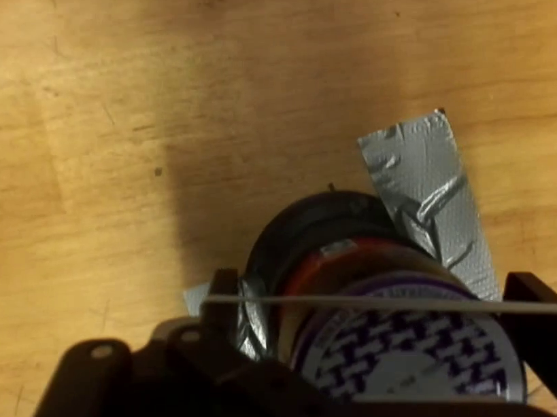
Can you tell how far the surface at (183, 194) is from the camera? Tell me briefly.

Roughly 26.4 cm.

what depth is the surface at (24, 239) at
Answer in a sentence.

I'd estimate 26.6 cm.

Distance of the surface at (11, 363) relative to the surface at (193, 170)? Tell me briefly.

About 14.8 cm.

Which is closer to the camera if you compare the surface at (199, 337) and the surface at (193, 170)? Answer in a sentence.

The surface at (199, 337) is closer.

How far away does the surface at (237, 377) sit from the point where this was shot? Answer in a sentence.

It's about 9.2 cm away.

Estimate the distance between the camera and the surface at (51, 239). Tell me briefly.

Roughly 26.6 cm from the viewpoint.

